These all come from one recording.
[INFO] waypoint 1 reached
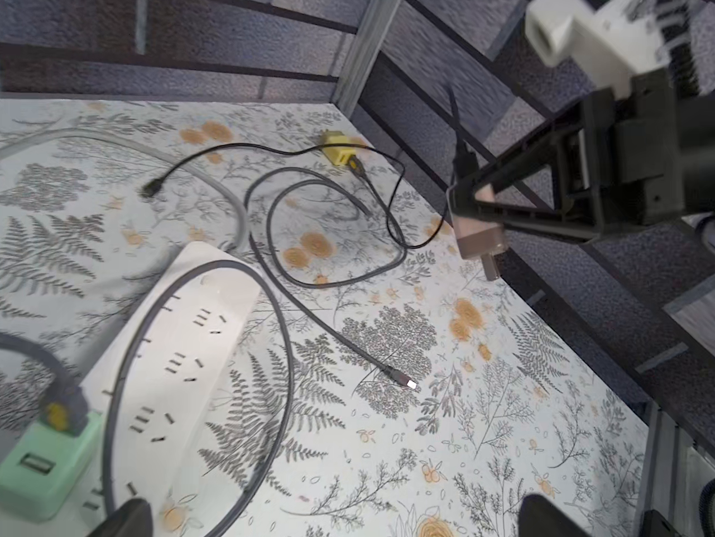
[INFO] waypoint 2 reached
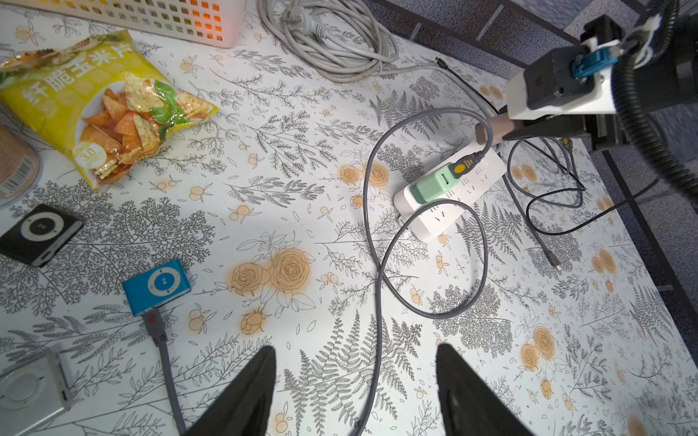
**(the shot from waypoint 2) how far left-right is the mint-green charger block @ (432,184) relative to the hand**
0.09 m to the right

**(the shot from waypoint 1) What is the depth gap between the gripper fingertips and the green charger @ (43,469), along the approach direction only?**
about 0.05 m

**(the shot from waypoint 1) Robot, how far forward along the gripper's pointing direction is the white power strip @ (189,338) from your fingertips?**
about 0.17 m

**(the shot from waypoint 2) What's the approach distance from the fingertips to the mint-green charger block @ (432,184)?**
about 0.21 m

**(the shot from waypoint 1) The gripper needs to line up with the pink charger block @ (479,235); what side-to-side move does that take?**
0.09 m to the right

